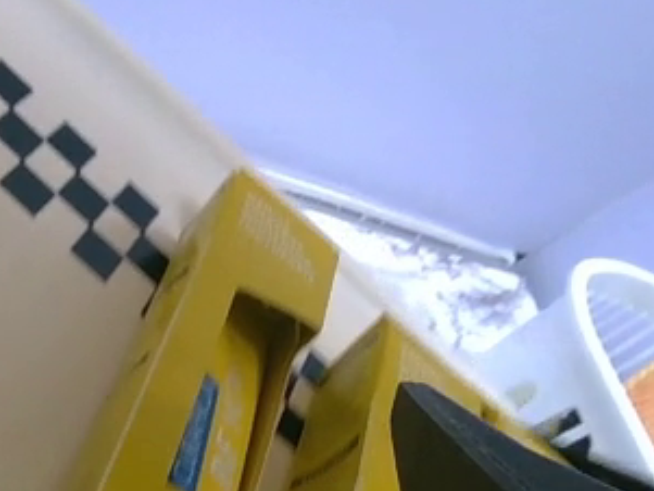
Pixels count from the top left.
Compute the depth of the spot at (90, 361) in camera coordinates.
0.186 m

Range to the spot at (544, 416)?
0.612 m

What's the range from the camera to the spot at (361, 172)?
0.808 m

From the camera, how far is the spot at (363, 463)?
0.190 m

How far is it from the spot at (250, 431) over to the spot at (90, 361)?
0.040 m

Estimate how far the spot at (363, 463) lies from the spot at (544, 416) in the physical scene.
0.451 m

